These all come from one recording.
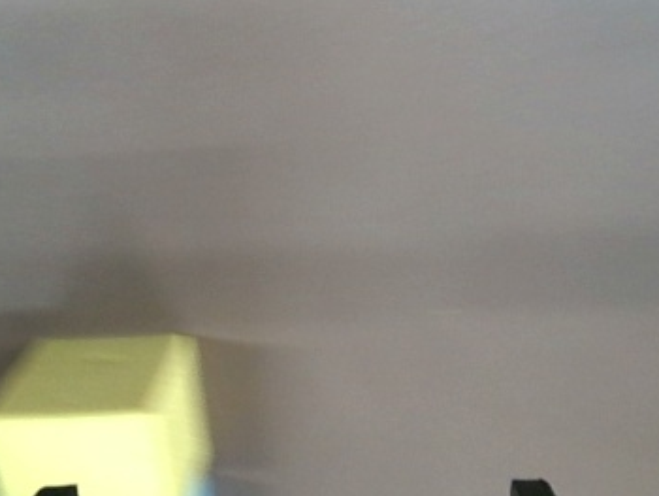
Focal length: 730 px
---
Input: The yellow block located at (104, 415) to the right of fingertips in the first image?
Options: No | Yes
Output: No
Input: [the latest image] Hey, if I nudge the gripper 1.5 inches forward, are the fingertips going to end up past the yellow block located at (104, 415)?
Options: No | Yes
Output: No
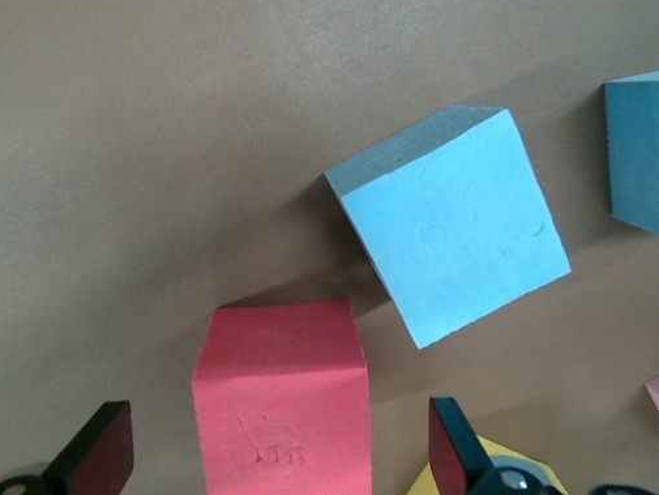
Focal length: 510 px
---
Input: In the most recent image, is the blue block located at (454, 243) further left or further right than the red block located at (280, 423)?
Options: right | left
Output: right
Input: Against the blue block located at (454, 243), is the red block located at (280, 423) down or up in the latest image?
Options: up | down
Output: down
